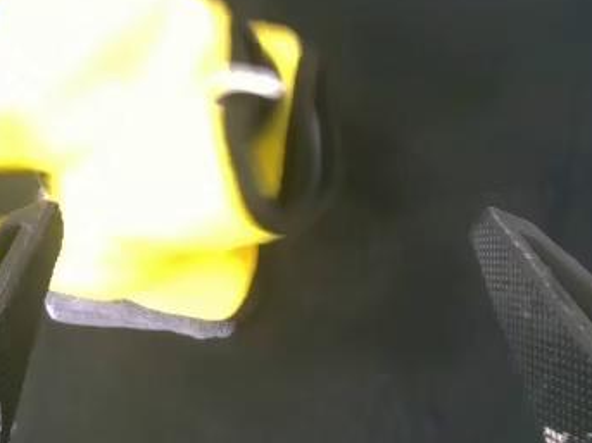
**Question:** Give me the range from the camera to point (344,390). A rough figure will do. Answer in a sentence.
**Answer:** In camera coordinates, point (344,390) has a depth of 0.36 m.

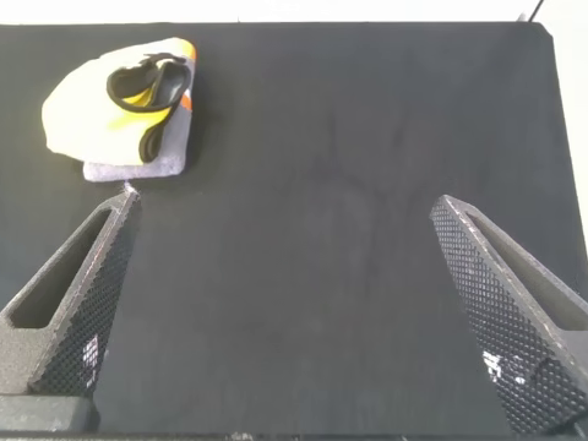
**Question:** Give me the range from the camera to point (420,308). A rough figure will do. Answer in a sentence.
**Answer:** In camera coordinates, point (420,308) has a depth of 0.42 m.

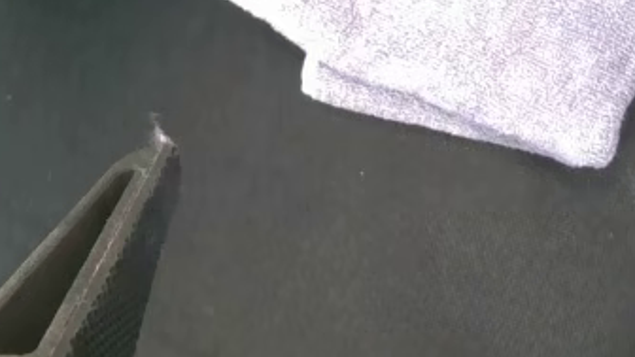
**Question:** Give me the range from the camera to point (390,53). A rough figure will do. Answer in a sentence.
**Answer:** In camera coordinates, point (390,53) has a depth of 0.24 m.

